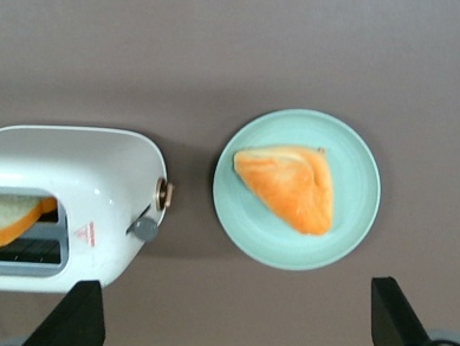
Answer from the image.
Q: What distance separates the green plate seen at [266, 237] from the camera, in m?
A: 0.573
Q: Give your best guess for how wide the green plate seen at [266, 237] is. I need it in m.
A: 0.201
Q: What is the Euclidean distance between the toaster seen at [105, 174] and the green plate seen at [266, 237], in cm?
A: 23.1
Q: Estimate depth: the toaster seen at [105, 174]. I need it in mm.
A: 426
